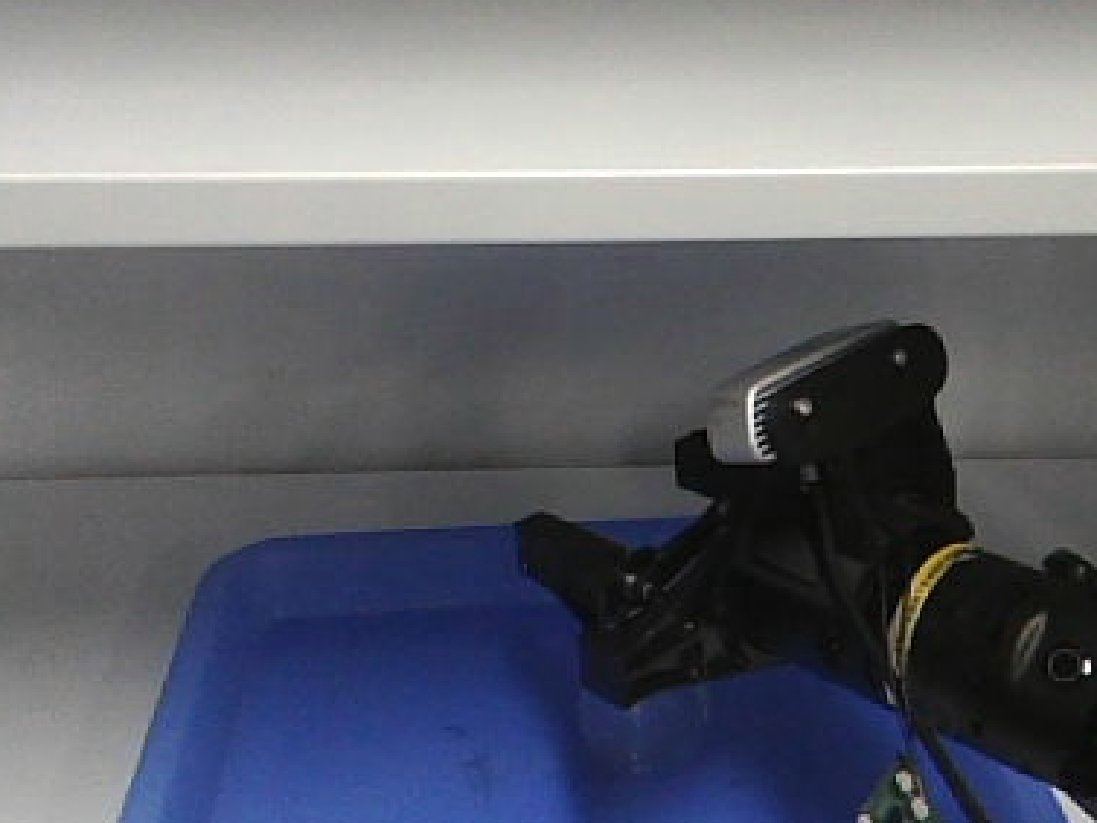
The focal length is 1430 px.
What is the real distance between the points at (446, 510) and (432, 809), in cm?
22.9
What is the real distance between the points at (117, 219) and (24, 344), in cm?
45.4
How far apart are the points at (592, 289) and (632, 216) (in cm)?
40.3
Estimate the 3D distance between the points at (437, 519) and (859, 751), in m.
0.269
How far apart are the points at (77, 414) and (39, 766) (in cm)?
25.8
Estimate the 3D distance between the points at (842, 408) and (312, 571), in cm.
32.8
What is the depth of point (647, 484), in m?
0.780
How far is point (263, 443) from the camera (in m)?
0.789
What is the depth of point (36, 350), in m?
0.767
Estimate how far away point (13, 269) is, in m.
0.747
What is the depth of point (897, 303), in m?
0.778
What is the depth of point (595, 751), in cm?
57.7
